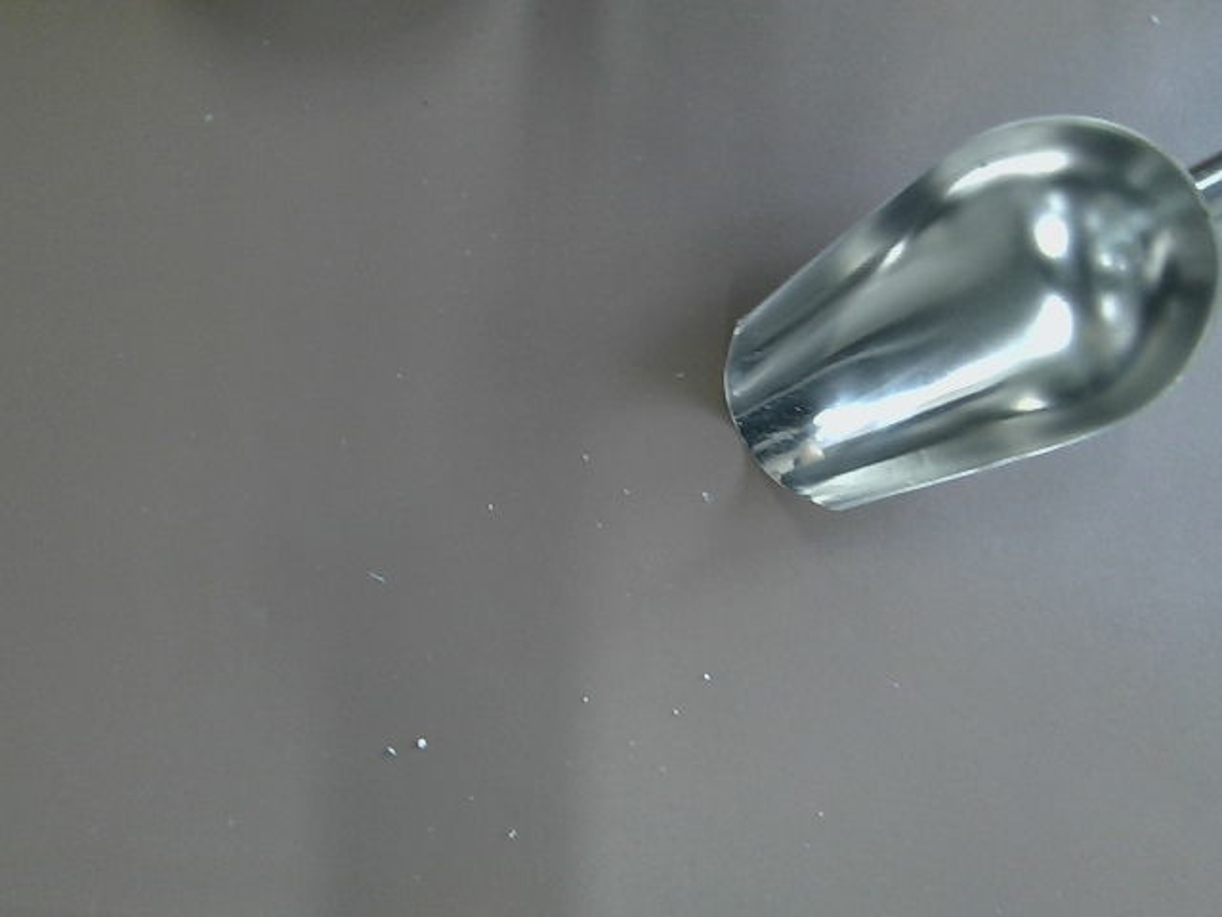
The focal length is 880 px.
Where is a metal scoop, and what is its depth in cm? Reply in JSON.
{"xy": [1028, 295], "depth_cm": 27.6}
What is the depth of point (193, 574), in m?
0.313
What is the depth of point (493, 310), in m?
0.310
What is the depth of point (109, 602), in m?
0.314
